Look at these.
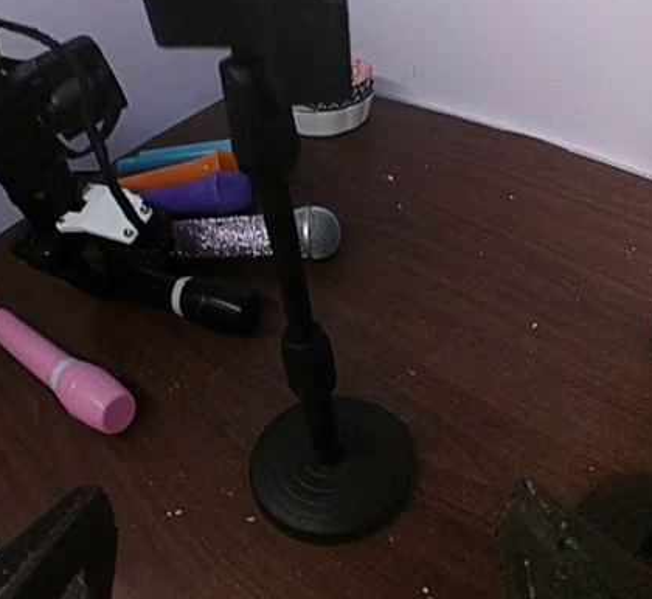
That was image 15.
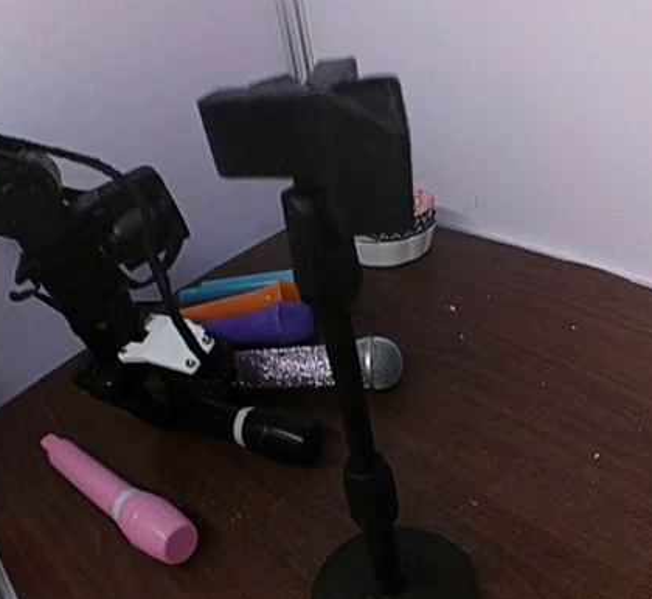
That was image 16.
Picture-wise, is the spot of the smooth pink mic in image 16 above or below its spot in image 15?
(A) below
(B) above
(A)
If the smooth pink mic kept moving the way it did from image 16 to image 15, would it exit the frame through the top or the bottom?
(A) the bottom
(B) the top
(B)
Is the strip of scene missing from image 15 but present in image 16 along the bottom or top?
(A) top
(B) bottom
(A)
